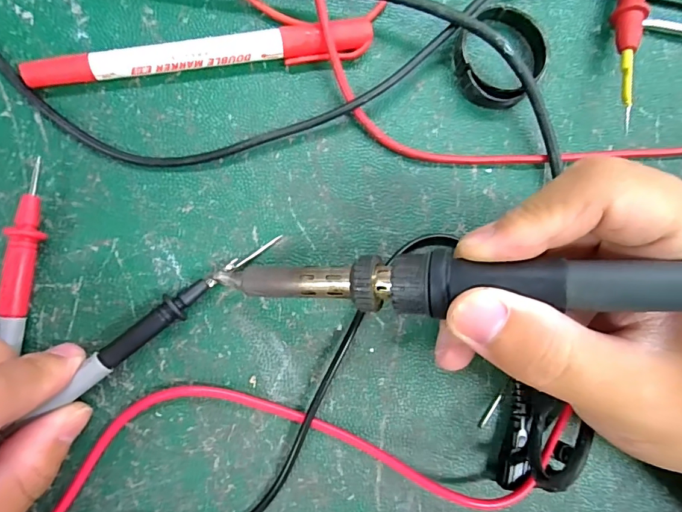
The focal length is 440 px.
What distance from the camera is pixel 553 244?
126 millimetres

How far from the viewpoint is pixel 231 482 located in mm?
175

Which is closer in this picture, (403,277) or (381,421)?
(403,277)

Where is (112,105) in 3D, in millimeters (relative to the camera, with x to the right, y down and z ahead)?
(-94, -62, 184)

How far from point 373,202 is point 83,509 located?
168mm

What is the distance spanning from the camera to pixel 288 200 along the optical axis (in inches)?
7.48

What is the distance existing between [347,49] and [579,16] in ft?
0.398

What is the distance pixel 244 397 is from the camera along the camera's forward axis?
0.589 feet

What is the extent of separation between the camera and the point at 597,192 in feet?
0.387

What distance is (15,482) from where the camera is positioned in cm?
14.1

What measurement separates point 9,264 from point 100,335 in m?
0.040

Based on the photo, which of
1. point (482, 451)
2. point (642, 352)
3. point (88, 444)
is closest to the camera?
point (642, 352)

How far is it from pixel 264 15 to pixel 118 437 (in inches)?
7.29

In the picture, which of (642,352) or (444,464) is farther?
(444,464)

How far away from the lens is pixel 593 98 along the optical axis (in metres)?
0.215

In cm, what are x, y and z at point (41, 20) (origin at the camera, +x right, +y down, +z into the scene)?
(-12.1, -9.6, 18.4)

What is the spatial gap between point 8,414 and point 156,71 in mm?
133

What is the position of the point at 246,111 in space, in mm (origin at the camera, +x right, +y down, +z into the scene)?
(-40, -62, 192)

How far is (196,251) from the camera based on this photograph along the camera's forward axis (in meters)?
0.182

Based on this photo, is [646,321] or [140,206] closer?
[646,321]

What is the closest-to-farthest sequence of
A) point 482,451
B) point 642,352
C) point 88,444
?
point 642,352
point 88,444
point 482,451

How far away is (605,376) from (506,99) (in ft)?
0.428

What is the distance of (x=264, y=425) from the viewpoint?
18.0 cm
